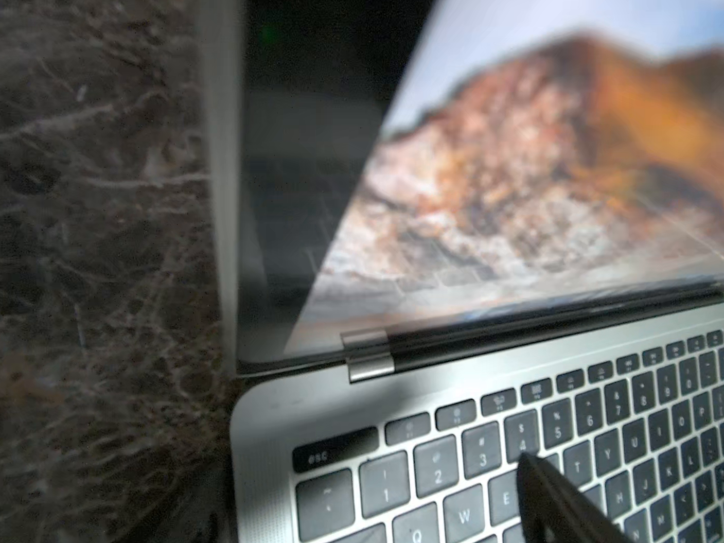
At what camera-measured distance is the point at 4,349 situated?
0.274 ft

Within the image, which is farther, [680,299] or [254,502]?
[680,299]

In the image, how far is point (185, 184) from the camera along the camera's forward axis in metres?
0.099

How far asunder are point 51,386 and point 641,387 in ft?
0.719

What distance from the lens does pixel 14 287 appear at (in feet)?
0.278

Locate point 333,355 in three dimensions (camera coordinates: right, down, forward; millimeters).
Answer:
(-9, 24, 107)

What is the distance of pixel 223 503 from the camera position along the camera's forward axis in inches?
3.51

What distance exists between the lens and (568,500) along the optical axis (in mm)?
73

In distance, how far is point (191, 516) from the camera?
74 mm

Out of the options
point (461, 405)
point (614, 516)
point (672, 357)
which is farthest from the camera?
point (672, 357)

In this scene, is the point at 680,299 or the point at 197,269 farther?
the point at 680,299

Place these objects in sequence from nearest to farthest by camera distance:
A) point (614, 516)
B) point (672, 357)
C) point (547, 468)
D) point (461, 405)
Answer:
point (547, 468) → point (461, 405) → point (614, 516) → point (672, 357)

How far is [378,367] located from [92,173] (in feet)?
0.304

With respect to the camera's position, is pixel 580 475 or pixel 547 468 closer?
pixel 547 468

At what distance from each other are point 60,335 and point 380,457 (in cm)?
9.1

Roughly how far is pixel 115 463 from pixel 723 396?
276mm

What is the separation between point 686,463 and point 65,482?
0.249 m

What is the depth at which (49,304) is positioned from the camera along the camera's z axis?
8.7cm

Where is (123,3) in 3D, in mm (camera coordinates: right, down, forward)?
(-65, -68, 97)

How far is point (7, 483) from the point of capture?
82 mm

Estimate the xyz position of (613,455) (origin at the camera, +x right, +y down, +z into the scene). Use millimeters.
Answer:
(109, 75, 146)

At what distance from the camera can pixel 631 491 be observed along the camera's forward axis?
0.486 ft

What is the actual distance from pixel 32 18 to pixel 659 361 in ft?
0.851
